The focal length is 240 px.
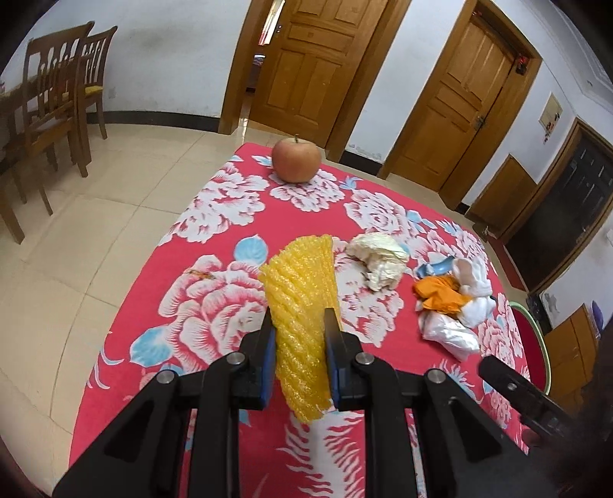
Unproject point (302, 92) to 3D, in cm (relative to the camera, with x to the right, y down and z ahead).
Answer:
(-0.8, -132.7, 161.8)

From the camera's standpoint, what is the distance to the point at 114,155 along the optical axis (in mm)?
1081

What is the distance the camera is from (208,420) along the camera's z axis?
4.8 centimetres

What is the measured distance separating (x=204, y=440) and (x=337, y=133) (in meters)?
1.909

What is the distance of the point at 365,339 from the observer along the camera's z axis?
194mm

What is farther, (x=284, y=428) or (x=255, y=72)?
(x=255, y=72)

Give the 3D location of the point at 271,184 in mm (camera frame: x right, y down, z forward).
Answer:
(-44, -95, 312)

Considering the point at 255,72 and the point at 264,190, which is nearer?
the point at 264,190

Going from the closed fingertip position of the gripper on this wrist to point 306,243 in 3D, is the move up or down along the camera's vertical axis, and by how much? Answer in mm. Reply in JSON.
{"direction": "up", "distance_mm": 41}

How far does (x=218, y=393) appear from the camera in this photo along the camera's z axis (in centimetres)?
5.9

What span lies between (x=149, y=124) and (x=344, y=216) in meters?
2.017

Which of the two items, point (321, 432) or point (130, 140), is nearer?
point (321, 432)

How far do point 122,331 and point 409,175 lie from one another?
7.933ft

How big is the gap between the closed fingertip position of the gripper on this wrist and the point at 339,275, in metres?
0.113

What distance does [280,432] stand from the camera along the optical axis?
124mm

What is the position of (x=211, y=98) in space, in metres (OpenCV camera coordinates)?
(-0.675, -1.133, 1.358)

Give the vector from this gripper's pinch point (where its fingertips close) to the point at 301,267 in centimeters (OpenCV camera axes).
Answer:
(-0.1, -2.7, -0.1)

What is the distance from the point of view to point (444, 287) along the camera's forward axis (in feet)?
0.747

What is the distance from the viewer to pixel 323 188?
0.345 meters

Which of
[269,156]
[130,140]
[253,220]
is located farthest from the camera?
[130,140]

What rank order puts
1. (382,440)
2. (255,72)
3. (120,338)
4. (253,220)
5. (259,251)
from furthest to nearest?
1. (255,72)
2. (253,220)
3. (259,251)
4. (120,338)
5. (382,440)

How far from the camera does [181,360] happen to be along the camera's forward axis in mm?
136

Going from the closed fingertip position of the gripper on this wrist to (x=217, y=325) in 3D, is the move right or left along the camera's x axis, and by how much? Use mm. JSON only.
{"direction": "left", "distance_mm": 65}

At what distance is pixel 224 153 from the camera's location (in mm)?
1405

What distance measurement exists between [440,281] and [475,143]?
2384mm

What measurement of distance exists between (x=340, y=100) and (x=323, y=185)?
1665 millimetres

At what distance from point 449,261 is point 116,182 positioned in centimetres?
146.6
